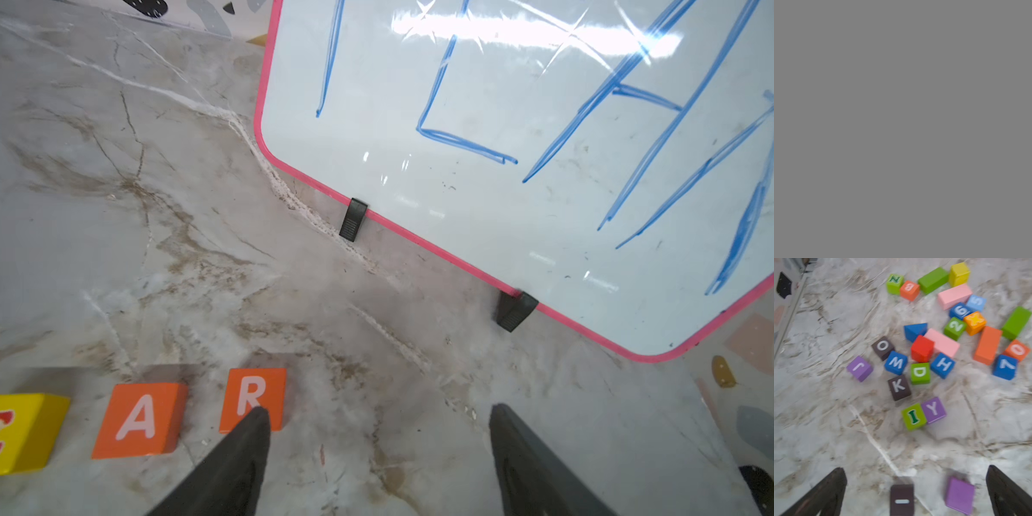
How much should the claw move across and up or down to aim at the plain purple cube near (959, 494)? -> Slide 5.1 cm to the right and 9.1 cm down.
How much should the claw move across and up or down to aim at the white dash near (902, 500)? -> Slide 1.7 cm to the left and 9.7 cm down.
Would the white dash near (902, 500) remain out ahead of the end effector after it moves 7 cm forward? -> no
How far to go forward till I'm level with the plain purple cube near (959, 494)? -> Around 4.0 cm forward.
